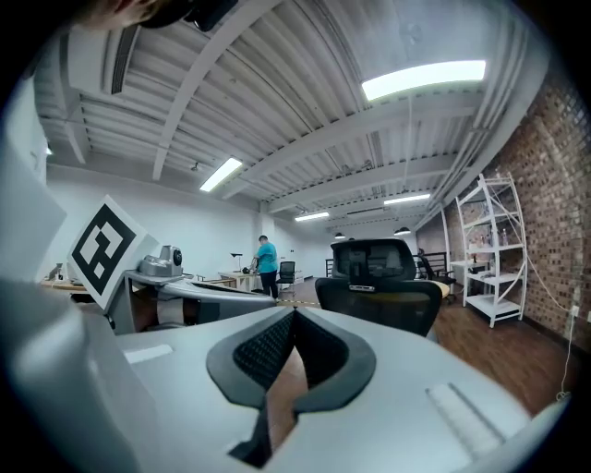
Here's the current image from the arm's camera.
**How far off is the chair located at [380, 283] from whoever took this picture?**
0.41m

**What depth does the camera see point [372, 178] at?**
2.80m

**Given 8m, is point [264, 285] nearer the camera than that? Reply YES or NO.**
YES

**How far apart, point to point, are the chair located at [380, 283] and point [372, 178]?**
3.13m

**From the camera's point of view, which is nearer: point [289, 134] or point [326, 175]?**
point [289, 134]

**Point [200, 139] is how far from the camera?**
1.74m

**Find the distance between point [416, 199] and the camera.**
2.87m

